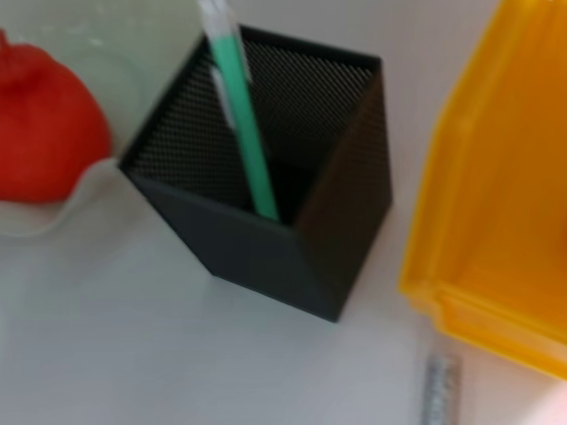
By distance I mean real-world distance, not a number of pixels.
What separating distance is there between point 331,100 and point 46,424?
0.659ft

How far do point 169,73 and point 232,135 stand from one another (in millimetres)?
117

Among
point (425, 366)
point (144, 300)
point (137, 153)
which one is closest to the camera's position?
point (137, 153)

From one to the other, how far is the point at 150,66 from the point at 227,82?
0.158 meters

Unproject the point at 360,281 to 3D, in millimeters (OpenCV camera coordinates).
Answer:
(37, 33, 293)

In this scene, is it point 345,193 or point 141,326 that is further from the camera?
point 141,326

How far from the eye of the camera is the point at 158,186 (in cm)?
21.4

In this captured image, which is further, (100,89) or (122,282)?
(100,89)

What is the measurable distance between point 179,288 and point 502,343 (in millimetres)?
157

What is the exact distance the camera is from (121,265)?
1.069ft

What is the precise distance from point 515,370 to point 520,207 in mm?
77

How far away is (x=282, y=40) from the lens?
9.12 inches

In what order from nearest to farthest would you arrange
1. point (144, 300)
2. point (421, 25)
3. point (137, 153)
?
1. point (137, 153)
2. point (144, 300)
3. point (421, 25)

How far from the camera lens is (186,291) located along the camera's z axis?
311 millimetres

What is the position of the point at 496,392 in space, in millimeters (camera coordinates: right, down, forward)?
(89, 75, 258)

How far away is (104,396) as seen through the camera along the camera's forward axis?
0.293 metres

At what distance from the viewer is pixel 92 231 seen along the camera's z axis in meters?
0.340

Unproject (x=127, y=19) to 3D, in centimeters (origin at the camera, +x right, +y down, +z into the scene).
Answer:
(-9.9, -12.2, 39.5)

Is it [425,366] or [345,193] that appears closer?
[345,193]

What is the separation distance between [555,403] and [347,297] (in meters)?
0.096

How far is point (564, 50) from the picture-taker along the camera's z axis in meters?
0.326

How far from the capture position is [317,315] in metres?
0.287

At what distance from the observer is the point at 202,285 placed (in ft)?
1.018
